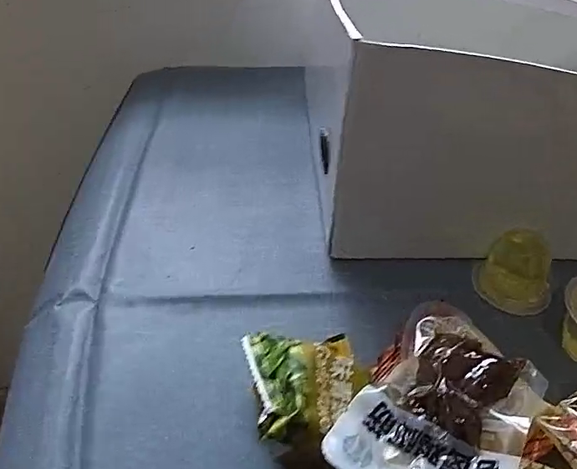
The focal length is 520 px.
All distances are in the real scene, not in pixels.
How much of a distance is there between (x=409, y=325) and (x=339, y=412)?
6.1 centimetres

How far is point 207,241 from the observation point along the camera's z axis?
0.934 ft

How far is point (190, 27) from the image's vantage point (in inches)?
17.95

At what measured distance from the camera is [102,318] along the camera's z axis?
0.796ft

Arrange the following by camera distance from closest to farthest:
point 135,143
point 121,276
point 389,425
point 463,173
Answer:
1. point 389,425
2. point 463,173
3. point 121,276
4. point 135,143

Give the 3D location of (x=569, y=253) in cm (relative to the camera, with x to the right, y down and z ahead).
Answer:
(16.7, 0.6, 27.6)

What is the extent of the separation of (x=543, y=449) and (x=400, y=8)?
0.334 metres

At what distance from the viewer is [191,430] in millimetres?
198

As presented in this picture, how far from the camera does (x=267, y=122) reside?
1.280 feet

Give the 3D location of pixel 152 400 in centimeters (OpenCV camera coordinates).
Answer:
(-6.0, 6.8, 20.8)

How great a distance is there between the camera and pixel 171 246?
28.1 centimetres

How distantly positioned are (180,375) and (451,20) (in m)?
0.334

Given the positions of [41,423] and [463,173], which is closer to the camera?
[41,423]

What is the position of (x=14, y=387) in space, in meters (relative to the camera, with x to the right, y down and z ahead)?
(-0.135, 0.065, 0.215)

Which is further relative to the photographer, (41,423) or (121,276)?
(121,276)

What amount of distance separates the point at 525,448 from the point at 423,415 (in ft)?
0.141

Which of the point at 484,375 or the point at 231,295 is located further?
the point at 231,295

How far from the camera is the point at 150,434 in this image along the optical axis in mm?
196

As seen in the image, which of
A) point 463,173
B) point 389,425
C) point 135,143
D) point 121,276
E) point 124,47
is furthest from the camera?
point 124,47

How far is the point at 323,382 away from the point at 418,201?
0.110 metres

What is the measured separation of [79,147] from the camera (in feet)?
1.732

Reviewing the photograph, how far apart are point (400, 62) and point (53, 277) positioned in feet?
0.685

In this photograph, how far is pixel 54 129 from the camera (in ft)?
1.677
